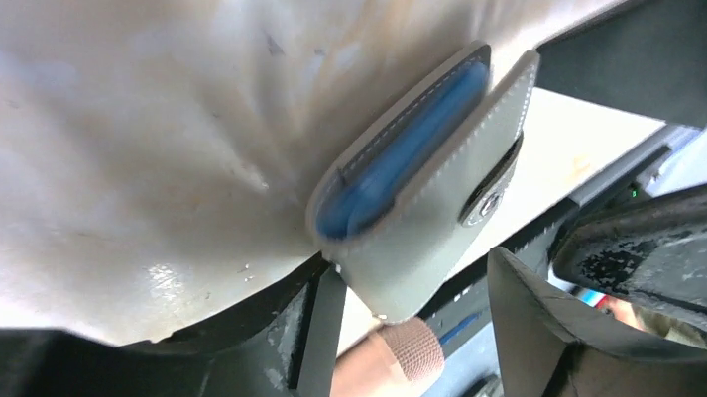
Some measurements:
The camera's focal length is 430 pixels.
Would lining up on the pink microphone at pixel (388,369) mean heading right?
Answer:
nope
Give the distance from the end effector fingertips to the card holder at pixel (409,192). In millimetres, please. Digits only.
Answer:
44
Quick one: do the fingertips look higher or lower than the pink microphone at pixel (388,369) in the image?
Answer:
higher
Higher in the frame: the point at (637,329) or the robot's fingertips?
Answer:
the robot's fingertips
